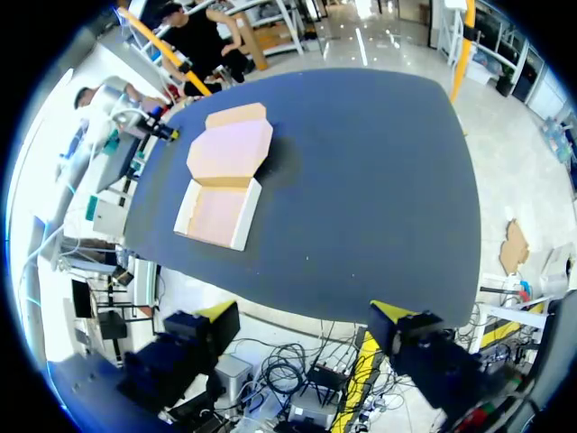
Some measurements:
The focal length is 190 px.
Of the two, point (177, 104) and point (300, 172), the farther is point (177, 104).
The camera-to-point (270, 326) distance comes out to 982 millimeters.
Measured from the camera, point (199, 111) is 580 millimeters away.
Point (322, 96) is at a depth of 414 millimeters.
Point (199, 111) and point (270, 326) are 1141 millimeters apart.
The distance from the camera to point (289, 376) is 851 millimeters.
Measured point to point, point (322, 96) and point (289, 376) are 1284 millimeters apart.
